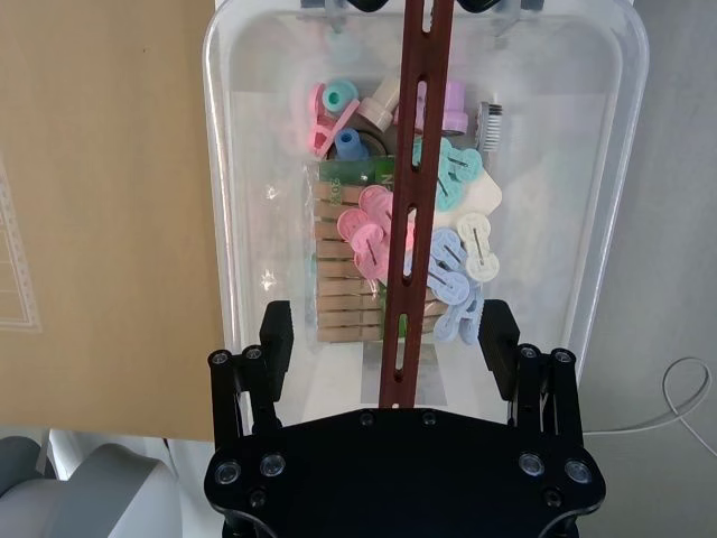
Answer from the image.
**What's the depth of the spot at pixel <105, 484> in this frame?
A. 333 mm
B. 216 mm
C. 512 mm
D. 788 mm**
C. 512 mm

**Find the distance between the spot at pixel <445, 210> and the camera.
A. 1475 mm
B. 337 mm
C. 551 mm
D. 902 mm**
B. 337 mm

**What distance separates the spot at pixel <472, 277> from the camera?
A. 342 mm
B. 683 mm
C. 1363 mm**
A. 342 mm

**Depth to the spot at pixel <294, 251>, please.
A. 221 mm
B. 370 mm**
B. 370 mm

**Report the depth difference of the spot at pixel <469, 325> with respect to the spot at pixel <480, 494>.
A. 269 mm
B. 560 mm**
A. 269 mm

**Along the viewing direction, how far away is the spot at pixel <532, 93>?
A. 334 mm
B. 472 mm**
A. 334 mm

